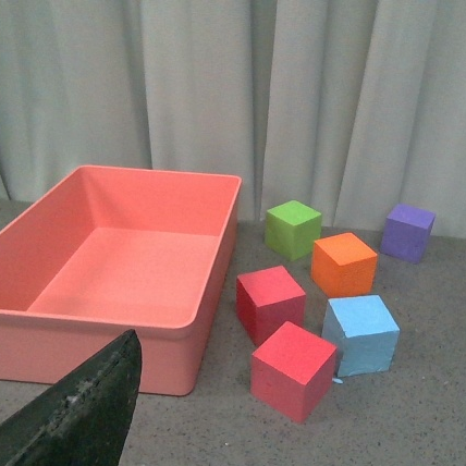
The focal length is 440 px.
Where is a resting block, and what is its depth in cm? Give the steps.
Position in the image: (360, 327)
Opposite edges: (357, 296), (364, 372)
Span in the image = √((364 - 357)² + (372 - 296)²) = 76 px
Actual span ≈ 8.1 cm
Distance from the camera = focal length × actual span / span in the image = 440 × 8.1 / 76 = 46.9 cm
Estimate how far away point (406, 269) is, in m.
0.643
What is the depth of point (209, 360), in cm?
47.2
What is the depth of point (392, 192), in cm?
70.1
